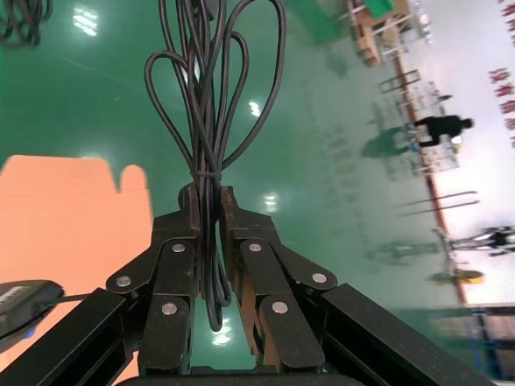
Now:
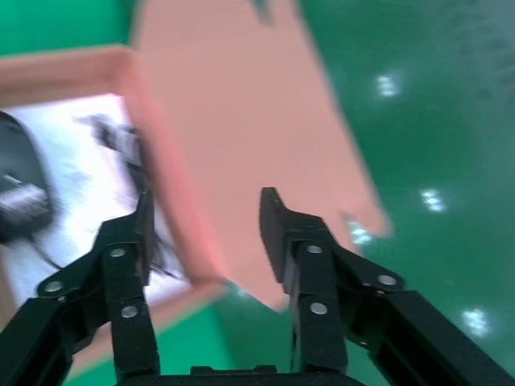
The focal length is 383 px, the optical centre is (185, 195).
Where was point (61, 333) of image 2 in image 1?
on the gripper
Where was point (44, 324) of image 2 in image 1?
on the gripper
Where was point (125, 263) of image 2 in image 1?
on the gripper
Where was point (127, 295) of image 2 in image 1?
on the gripper
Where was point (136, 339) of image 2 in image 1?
on the gripper
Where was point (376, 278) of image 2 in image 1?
on the gripper
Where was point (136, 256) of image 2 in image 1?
on the gripper
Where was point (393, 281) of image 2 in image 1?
on the gripper
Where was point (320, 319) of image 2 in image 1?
on the gripper
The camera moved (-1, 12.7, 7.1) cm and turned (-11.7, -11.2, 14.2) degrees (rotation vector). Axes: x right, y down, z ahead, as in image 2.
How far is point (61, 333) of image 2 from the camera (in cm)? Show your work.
In image 1: it moves with the camera, so can't triangulate
Estimated depth ≈ 9.9 cm
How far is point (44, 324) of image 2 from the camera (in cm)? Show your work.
In image 1: it moves with the camera, so can't triangulate
Estimated depth ≈ 9.2 cm
